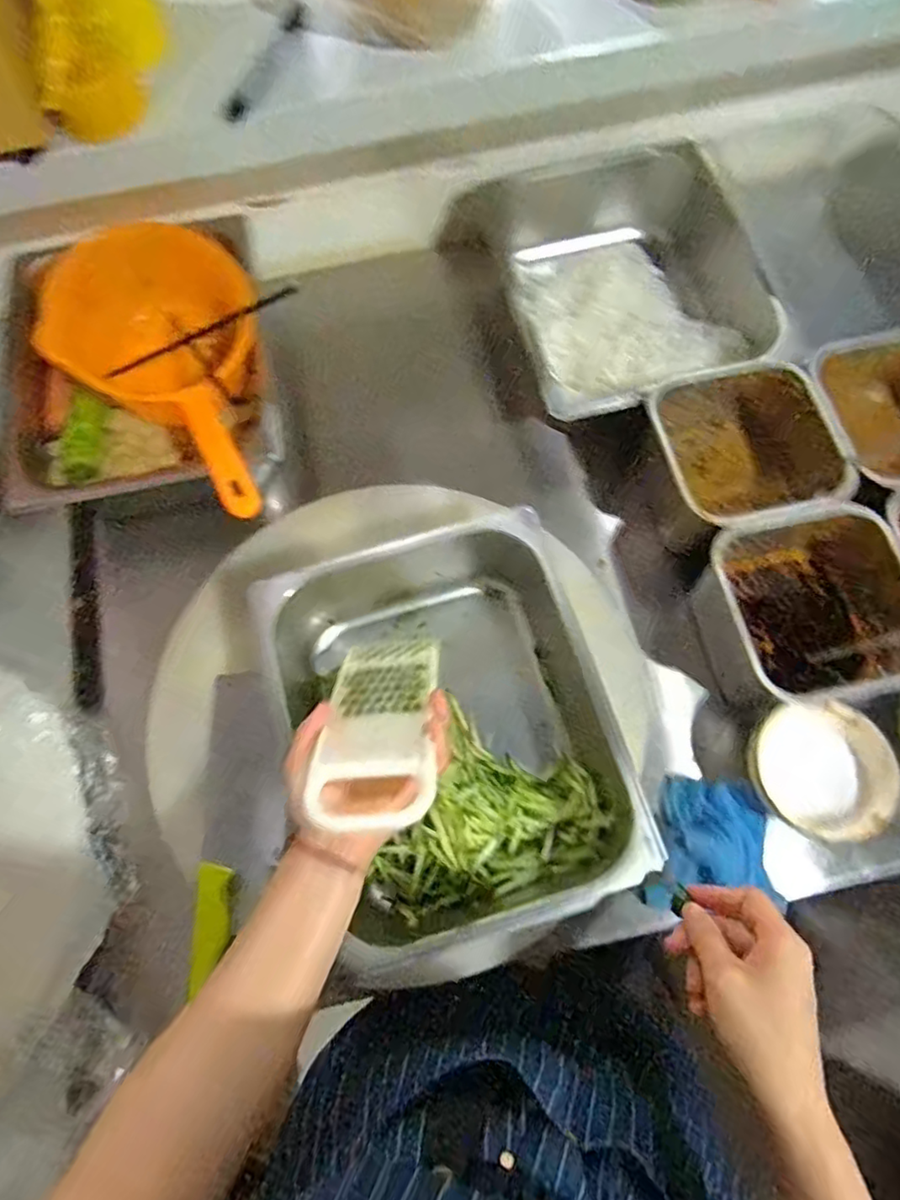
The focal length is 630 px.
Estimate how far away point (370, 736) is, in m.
0.495
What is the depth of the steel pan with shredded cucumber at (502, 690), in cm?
54.7
